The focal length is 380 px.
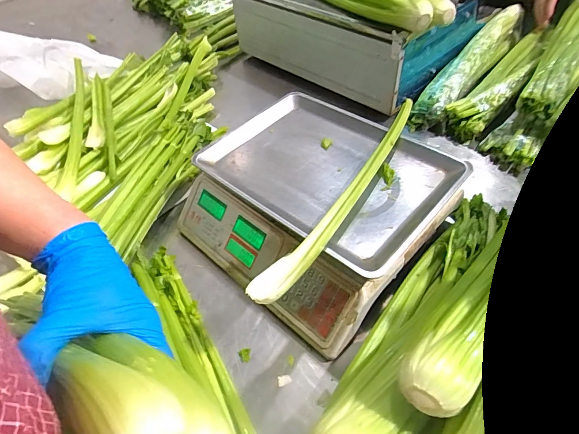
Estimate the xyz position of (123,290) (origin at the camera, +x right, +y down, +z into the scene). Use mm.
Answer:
(-126, 56, 289)

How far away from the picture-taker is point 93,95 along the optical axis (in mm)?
808

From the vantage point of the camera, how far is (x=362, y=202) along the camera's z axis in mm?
508

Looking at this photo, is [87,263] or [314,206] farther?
[314,206]

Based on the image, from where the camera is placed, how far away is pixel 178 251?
0.615 meters

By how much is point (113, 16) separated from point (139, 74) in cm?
67.8

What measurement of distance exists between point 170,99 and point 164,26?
2.228ft

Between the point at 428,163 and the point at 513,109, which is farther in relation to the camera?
the point at 513,109

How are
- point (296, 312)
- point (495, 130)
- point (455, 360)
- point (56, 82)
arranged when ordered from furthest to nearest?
point (56, 82) > point (495, 130) > point (296, 312) > point (455, 360)

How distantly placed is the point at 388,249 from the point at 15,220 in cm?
36.6

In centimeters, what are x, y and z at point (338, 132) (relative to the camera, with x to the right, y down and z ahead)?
(7.9, -13.7, 61.6)

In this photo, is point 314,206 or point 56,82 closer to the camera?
point 314,206

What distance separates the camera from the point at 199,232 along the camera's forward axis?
1.982 feet

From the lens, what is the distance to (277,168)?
0.581 meters

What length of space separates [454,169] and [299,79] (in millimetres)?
515

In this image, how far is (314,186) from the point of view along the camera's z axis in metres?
0.547

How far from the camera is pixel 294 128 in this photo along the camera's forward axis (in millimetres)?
647

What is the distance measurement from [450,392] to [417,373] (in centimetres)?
2.8

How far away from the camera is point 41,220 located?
0.951 ft

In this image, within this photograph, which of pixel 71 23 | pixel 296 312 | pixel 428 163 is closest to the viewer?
pixel 296 312

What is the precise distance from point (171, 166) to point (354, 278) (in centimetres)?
39.9

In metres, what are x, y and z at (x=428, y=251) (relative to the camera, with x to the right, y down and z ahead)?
(0.190, 0.048, 0.521)

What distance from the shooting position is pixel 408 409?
350 millimetres
